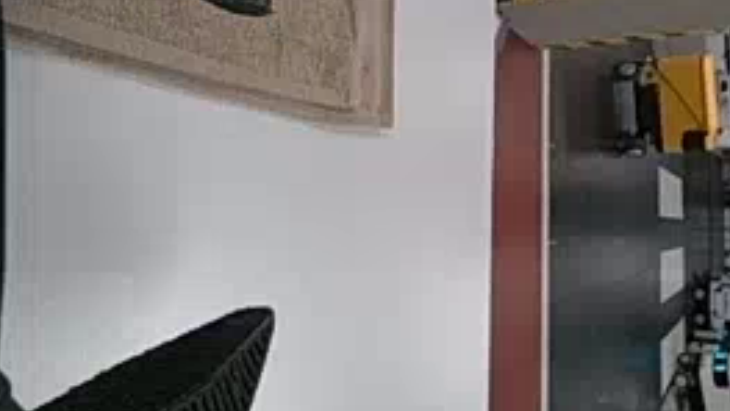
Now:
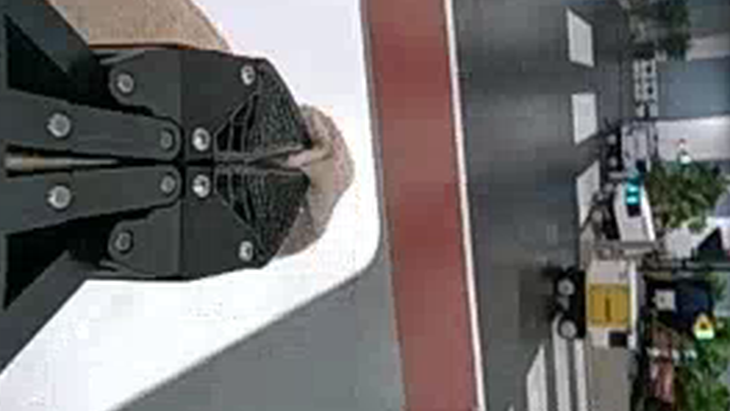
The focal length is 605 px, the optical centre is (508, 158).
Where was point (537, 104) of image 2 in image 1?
[624, 258]
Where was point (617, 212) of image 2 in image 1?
[703, 380]
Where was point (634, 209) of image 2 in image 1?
[722, 379]
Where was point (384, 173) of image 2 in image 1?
hidden
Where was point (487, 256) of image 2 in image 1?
out of view
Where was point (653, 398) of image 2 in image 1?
out of view
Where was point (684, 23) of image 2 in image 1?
out of view
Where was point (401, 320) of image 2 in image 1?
out of view
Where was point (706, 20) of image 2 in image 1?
out of view
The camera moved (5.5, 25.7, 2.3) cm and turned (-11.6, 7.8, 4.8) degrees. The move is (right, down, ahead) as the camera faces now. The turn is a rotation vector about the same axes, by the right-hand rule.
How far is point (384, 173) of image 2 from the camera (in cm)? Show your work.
In image 1: hidden, so can't triangulate
Depth by eye ≈ 237.9 cm
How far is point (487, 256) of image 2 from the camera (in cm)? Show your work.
In image 1: out of view, so can't triangulate
Depth by eye ≈ 353.6 cm
